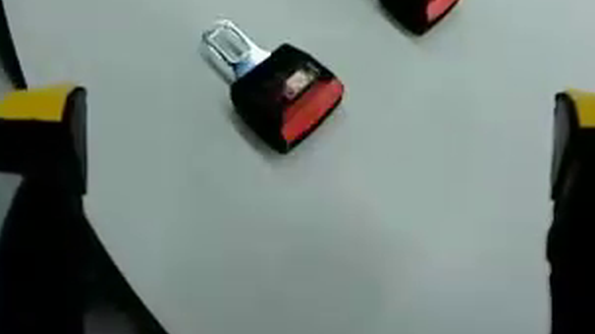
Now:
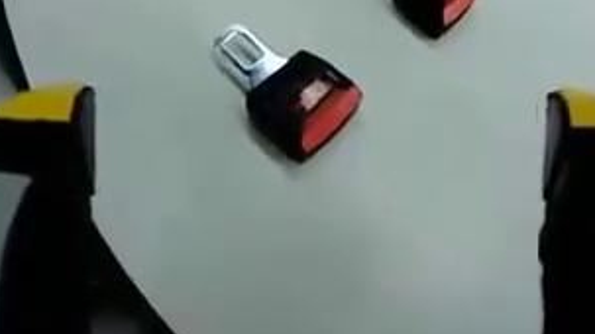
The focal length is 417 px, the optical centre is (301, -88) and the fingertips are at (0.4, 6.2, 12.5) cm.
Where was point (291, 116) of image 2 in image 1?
[274, 107]
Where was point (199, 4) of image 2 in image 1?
[189, 3]
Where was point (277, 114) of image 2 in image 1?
[262, 105]
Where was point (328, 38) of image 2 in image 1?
[312, 32]
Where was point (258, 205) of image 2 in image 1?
[242, 195]
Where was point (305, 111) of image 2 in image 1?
[287, 101]
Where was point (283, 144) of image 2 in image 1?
[267, 135]
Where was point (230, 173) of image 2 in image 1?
[216, 166]
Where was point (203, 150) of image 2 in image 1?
[189, 141]
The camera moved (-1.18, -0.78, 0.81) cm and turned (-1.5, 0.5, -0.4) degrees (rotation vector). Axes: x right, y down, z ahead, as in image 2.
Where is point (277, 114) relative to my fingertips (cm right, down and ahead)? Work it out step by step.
Same point in image 1: (262, 105)
Lens distortion: too large to triangulate
Depth by eye ≈ 19.0 cm
Right of the camera ≈ -1.2 cm
Down from the camera ≈ 10.1 cm
From the fingertips = (right, down, depth) - fingertips = (-1.2, 10.1, 19.0) - (0.4, 6.2, 12.5) = (-1.6, 3.9, 6.5) cm
Would closing now pinch that exact spot? no
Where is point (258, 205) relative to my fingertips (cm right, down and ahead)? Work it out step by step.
Same point in image 1: (242, 195)
Lens distortion: too large to triangulate
Depth by eye ≈ 17.3 cm
Right of the camera ≈ -2.2 cm
Down from the camera ≈ 14.9 cm
From the fingertips = (right, down, depth) - fingertips = (-2.2, 14.9, 17.3) - (0.4, 6.2, 12.5) = (-2.6, 8.7, 4.8) cm
Would closing now pinch that exact spot? no
